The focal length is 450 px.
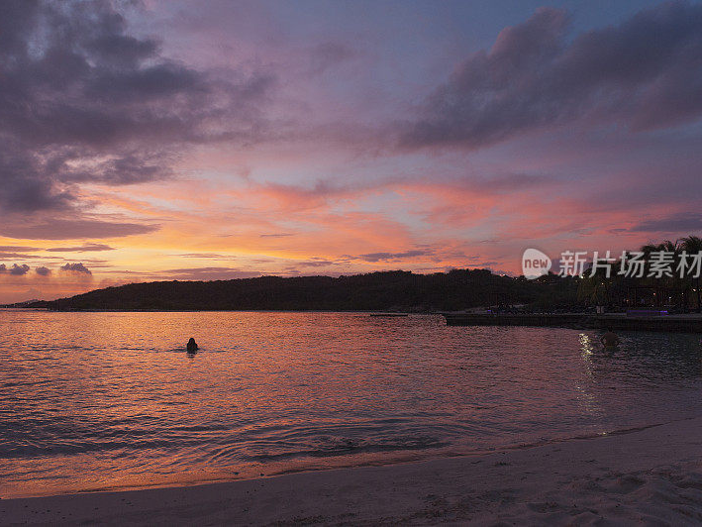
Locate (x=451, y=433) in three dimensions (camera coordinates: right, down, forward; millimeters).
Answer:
(2930, 4951, 13063)

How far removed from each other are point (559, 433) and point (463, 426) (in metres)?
2.68

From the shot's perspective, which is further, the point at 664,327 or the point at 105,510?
the point at 664,327

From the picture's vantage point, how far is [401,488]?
25.6 ft

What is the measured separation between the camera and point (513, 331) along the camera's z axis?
7069 centimetres

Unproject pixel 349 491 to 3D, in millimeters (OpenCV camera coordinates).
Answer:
(-37, 3951, 7738)

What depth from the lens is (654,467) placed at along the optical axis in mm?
8277

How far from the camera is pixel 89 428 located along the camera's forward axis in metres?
14.2

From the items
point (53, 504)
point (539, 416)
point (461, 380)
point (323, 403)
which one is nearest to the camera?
point (53, 504)

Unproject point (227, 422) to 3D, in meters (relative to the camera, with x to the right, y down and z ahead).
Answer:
(-4.10, 5.28, 14.79)

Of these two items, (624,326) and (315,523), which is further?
(624,326)

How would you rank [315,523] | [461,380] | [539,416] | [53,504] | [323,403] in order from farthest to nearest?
[461,380] → [323,403] → [539,416] → [53,504] → [315,523]

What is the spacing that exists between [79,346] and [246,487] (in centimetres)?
4775

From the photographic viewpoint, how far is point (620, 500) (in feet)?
21.3

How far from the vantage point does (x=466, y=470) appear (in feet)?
29.2

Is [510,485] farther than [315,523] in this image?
Yes

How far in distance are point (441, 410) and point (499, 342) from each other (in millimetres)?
37158

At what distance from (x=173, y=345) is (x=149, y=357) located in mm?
12650

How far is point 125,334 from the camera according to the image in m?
68.5

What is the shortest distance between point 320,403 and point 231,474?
8.50m

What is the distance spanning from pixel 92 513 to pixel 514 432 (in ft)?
35.0

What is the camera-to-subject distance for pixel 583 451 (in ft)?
32.9

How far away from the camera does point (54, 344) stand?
4961cm
